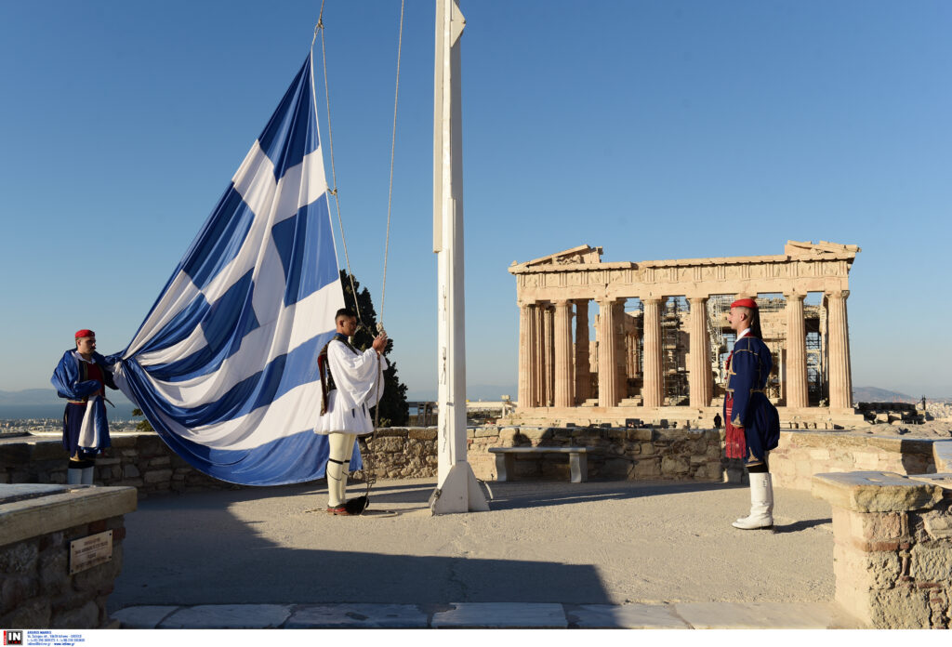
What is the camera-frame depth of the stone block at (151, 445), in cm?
878.9
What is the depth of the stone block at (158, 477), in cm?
886.7
